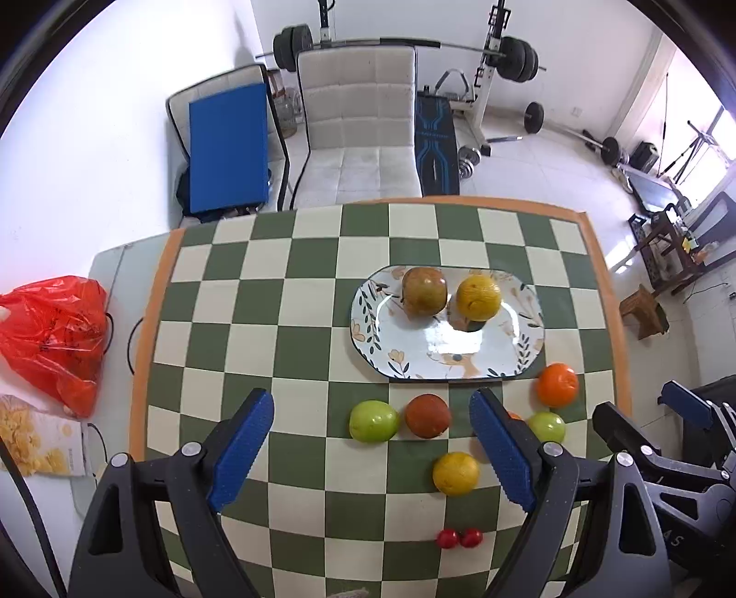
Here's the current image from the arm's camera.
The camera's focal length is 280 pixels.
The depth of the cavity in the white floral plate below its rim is 1.9cm.
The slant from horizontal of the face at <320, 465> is 0 degrees.
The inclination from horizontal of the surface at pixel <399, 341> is 3 degrees.
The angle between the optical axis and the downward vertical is 23 degrees.
